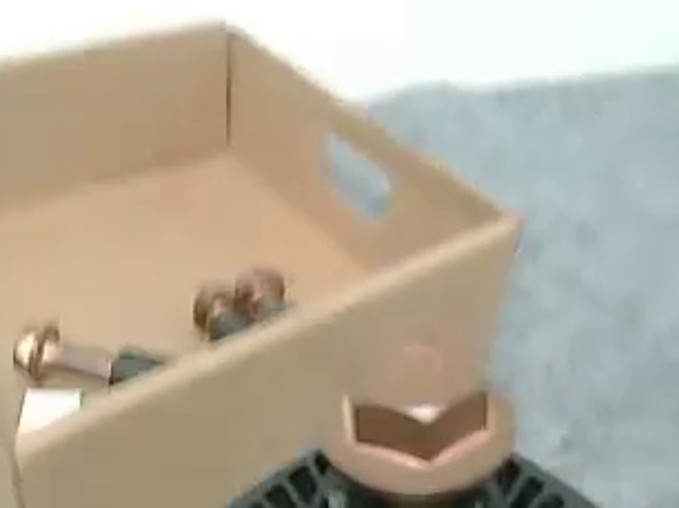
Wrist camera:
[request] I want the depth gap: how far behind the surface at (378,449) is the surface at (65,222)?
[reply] About 33.0 centimetres
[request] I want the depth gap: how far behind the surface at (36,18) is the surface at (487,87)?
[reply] About 12.1 centimetres
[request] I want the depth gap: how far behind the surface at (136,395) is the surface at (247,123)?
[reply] About 20.4 centimetres
